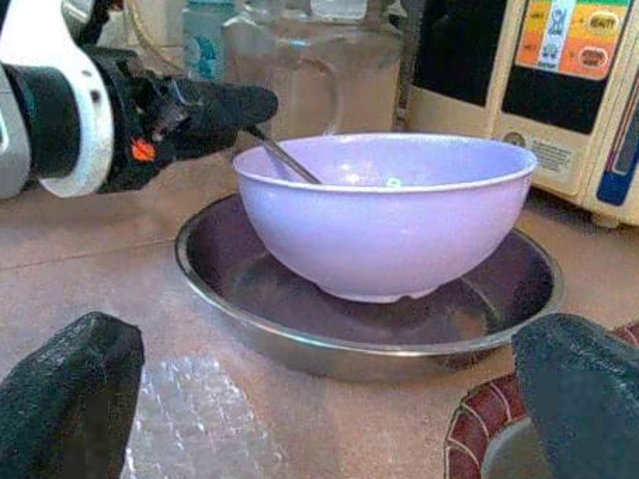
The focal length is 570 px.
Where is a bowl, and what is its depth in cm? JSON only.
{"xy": [385, 214], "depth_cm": 21.6}
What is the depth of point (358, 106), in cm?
41.3
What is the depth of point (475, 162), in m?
0.30
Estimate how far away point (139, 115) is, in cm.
24.8
